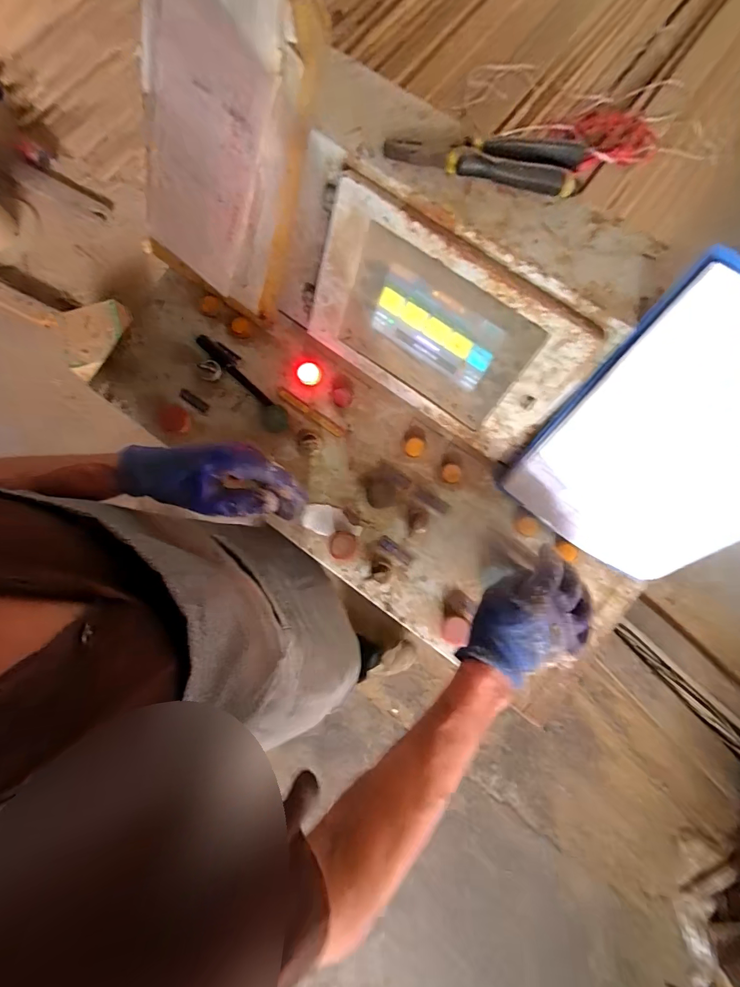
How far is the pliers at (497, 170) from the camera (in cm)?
39.8
